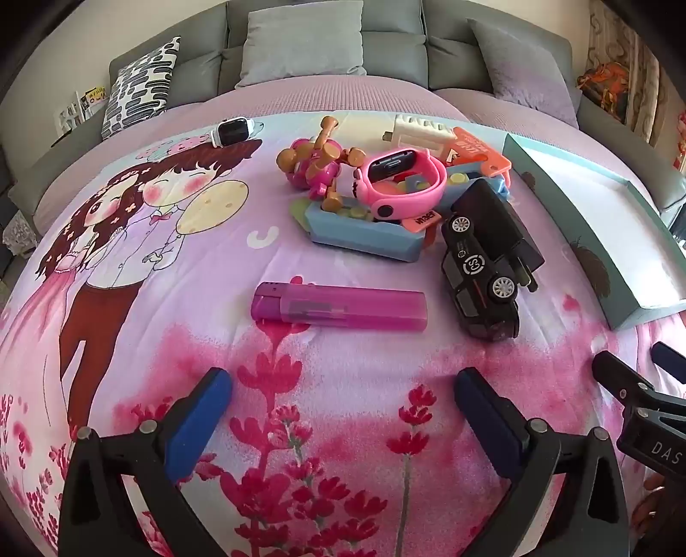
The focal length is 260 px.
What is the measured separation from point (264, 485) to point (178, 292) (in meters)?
0.11

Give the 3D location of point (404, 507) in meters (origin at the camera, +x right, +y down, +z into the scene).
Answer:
(0.022, 0.076, 0.069)

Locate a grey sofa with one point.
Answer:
(393, 51)

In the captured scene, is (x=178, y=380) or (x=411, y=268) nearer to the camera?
(x=178, y=380)

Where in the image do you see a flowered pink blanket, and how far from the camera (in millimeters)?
(343, 364), 107 millimeters

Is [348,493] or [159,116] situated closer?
[348,493]

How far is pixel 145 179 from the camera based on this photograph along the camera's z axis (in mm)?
219

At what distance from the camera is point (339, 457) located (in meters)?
0.08

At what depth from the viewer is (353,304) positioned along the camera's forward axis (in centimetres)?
11.6

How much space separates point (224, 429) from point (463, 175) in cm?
19.7

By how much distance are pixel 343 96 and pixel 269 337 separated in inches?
19.52

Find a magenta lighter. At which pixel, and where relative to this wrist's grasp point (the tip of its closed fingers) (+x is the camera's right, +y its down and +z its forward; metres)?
[338, 306], offset (-0.001, -0.030, -0.015)

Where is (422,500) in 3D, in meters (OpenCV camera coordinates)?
(0.029, 0.074, 0.070)

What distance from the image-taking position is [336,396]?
0.10 m

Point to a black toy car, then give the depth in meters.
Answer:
[479, 282], 0.104 meters

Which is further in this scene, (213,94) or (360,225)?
(213,94)

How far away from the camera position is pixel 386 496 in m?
0.07

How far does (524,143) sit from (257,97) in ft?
1.74

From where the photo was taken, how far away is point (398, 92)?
42.7 cm

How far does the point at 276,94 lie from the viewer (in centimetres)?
43.7

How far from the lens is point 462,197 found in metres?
0.14
